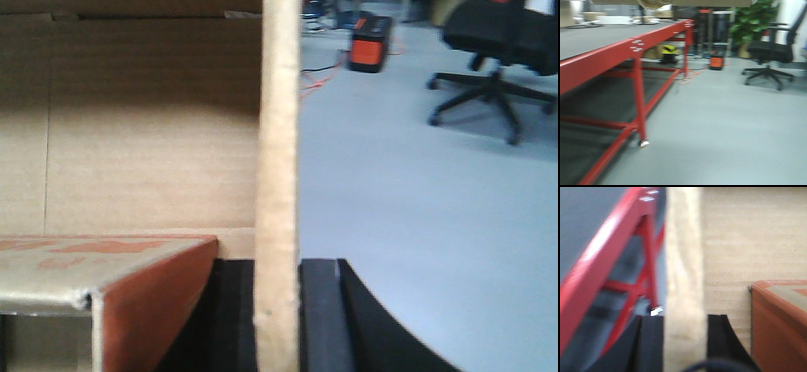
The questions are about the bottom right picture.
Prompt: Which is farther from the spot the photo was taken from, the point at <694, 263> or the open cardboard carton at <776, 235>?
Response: the open cardboard carton at <776, 235>

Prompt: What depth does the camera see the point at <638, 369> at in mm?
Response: around 88 mm

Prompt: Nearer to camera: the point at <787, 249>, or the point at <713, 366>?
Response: the point at <713, 366>

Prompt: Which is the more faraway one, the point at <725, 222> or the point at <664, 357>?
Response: the point at <725, 222>

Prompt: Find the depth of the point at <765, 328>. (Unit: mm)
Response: around 245 mm

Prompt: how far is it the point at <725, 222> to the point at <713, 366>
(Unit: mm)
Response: around 194 mm

